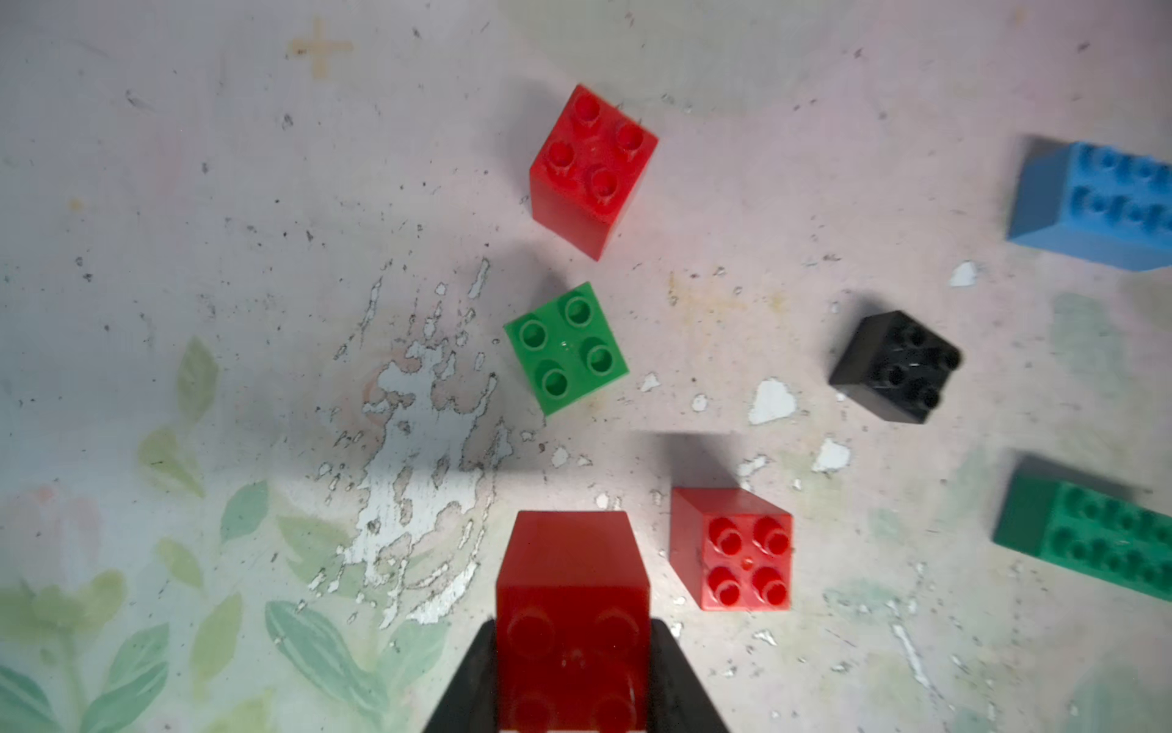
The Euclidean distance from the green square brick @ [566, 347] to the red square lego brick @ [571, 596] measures 7.4 cm.
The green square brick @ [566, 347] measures 3.1 cm across.
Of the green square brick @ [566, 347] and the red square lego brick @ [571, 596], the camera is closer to the red square lego brick.
